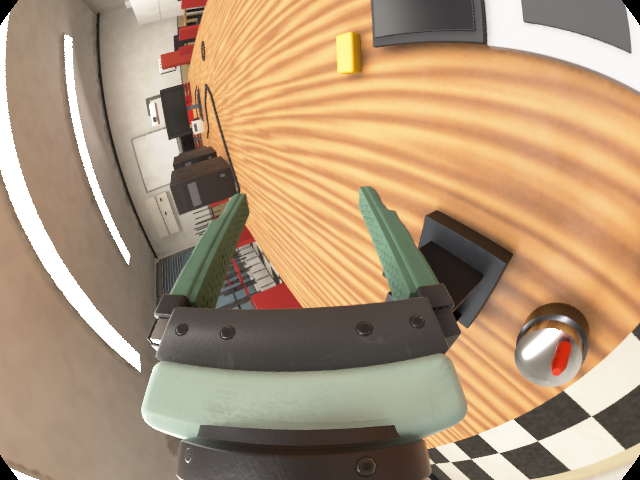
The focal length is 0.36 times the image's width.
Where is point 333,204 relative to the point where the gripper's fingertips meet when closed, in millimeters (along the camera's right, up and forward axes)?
(42, 50, 347)

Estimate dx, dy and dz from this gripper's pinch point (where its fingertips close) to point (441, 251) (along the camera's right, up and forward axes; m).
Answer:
(0.159, -0.043, 0.090)

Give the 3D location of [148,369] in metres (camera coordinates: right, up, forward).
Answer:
(-3.138, -2.370, 2.965)

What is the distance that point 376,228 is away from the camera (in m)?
0.12

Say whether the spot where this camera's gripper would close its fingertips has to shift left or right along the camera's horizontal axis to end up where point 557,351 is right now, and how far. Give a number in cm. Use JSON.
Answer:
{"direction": "right", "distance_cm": 23.4}

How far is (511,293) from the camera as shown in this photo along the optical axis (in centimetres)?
21.2

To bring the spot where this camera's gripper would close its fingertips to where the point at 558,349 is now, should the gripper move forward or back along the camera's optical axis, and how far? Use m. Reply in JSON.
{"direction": "back", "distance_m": 0.049}

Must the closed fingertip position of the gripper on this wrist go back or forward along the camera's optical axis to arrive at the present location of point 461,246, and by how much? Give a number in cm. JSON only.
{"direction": "forward", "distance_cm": 7.1}

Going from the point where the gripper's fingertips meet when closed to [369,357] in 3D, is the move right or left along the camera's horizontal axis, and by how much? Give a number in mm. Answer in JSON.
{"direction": "right", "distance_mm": 24}

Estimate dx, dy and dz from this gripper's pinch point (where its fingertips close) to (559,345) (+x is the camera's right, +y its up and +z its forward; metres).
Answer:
(0.242, -0.130, -0.046)

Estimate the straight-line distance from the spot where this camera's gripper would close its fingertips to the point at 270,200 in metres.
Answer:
0.79

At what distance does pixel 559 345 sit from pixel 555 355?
14 mm

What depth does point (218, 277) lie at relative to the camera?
0.336ft

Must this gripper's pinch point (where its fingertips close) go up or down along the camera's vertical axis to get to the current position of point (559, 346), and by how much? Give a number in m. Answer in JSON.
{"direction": "down", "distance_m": 0.131}

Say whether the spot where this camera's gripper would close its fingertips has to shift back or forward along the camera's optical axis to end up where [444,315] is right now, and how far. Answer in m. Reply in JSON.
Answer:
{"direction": "back", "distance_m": 0.095}

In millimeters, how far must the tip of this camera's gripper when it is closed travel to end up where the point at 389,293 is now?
148

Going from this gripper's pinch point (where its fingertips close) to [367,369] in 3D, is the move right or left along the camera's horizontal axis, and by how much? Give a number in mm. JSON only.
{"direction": "right", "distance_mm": 23}

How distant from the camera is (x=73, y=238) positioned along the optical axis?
6.698 ft
